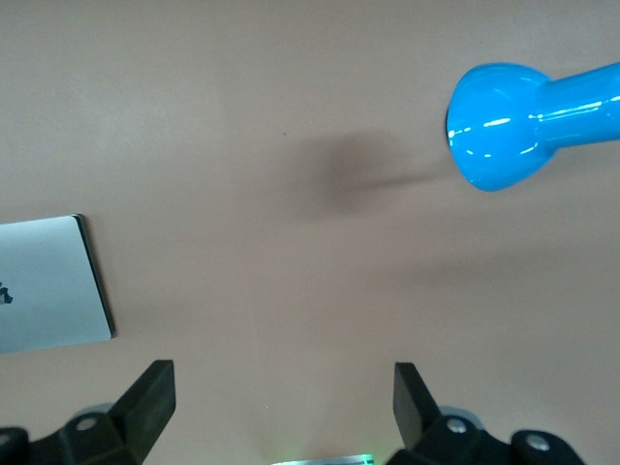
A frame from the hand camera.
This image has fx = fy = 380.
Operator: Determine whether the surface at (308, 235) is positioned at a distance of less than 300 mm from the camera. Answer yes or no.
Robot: no
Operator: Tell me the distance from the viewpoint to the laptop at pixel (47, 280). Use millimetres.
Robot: 589 mm
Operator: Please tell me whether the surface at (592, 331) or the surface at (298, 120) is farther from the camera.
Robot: the surface at (592, 331)
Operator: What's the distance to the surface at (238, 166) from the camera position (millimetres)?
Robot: 566 mm
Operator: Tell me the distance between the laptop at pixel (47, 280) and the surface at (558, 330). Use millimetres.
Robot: 847 mm
